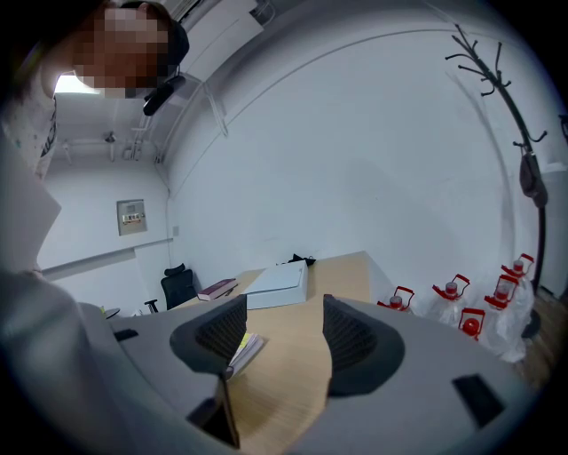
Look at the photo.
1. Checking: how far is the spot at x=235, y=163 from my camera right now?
1.02 metres
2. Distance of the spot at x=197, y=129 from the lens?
1.26 metres
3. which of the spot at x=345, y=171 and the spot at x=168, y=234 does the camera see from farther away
The spot at x=168, y=234
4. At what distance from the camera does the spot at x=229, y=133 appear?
1.01 metres
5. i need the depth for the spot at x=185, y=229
1.68 metres
